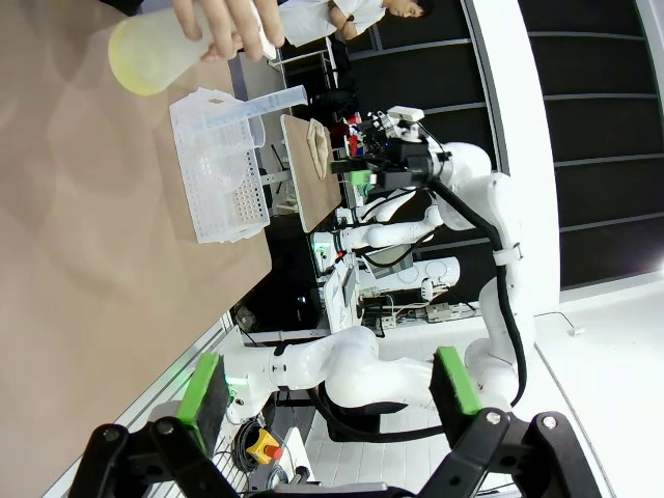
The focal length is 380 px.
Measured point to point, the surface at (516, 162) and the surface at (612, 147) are 157 cm apart.
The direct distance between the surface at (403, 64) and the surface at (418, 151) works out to 455 cm.
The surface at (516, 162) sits 428 cm from the camera.
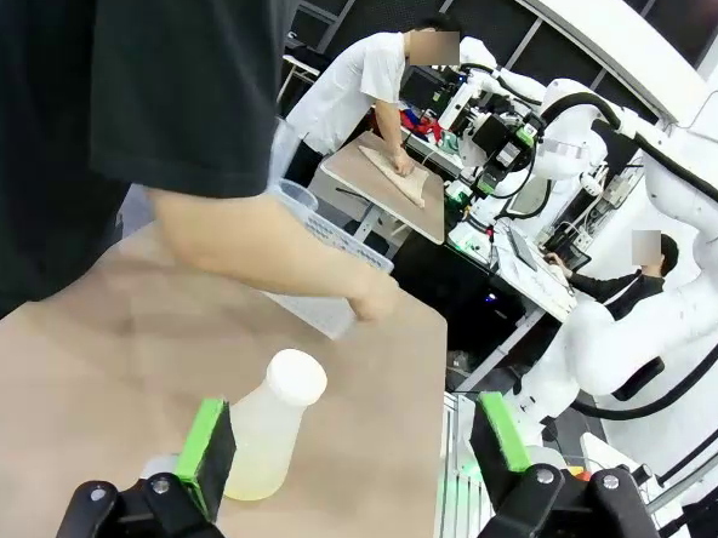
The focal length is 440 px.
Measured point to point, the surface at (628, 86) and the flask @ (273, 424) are 515 cm apart.
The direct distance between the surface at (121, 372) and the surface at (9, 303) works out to 17 cm.
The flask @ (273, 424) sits 36 cm from the camera.
